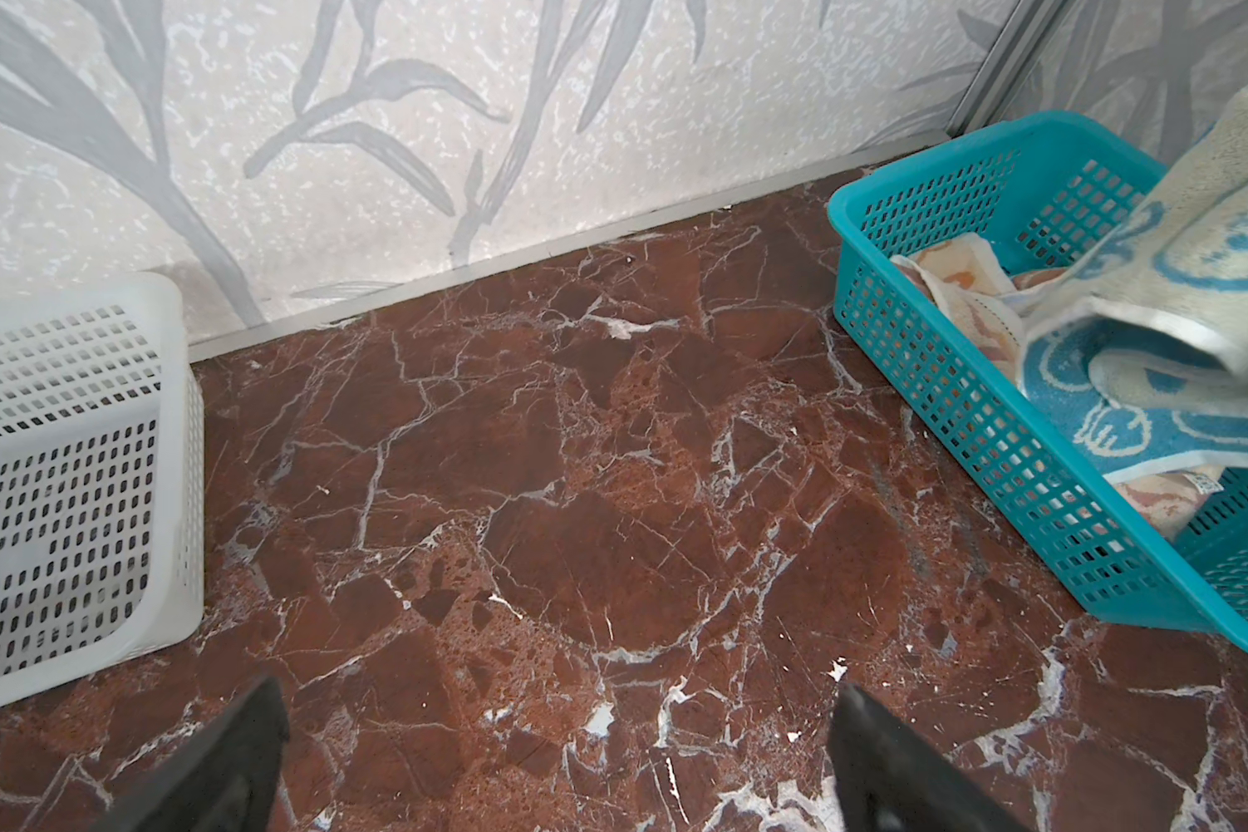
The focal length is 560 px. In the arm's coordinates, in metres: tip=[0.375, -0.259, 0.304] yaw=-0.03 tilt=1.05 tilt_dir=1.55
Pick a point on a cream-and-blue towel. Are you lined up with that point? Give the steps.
Cream-and-blue towel: pixel (1190, 336)
Spot straight below the gripper: (555, 778)
Gap right in the picture ≈ 0.330 m
Gap up in the picture ≈ 0.173 m
Picture right, in the arm's axes = (cos(yaw), sin(yaw)) = (cos(-0.03), sin(-0.03)) = (1.000, -0.030)
Picture up, in the arm's axes = (-sin(yaw), cos(yaw)) = (0.030, 1.000)
Move = gap right × picture right + gap up × picture up = 0.330 × (1.000, -0.030) + 0.173 × (0.030, 1.000) = (0.335, 0.163) m
Target = tip + move = (0.375, -0.259) + (0.335, 0.163) = (0.710, -0.096) m
Distance to move = √(0.335² + 0.163²) = 0.373 m
Lined up (within 0.02 m)? 0.373 ≥ 0.02, so no
